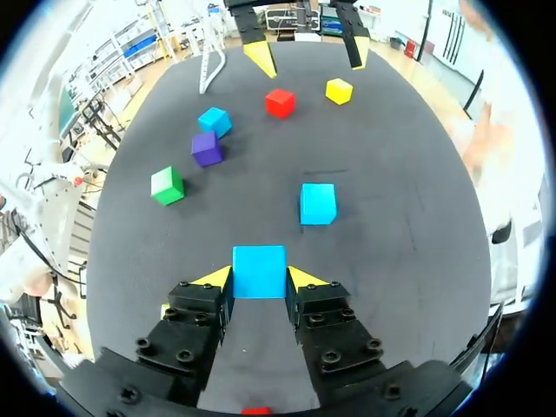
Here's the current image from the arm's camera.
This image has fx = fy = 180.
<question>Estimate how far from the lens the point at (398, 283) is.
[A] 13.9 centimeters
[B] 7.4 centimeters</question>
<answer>[A] 13.9 centimeters</answer>
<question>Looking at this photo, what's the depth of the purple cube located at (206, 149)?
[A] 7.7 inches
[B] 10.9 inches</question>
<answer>[A] 7.7 inches</answer>
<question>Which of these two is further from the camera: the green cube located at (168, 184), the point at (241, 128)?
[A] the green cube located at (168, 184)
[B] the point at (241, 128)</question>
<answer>[B] the point at (241, 128)</answer>
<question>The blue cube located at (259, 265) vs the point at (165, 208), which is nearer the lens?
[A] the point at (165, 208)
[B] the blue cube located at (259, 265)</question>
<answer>[B] the blue cube located at (259, 265)</answer>
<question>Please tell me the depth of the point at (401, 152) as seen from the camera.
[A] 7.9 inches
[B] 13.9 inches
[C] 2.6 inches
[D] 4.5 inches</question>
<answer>[A] 7.9 inches</answer>
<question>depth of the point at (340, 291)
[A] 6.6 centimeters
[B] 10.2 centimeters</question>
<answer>[A] 6.6 centimeters</answer>
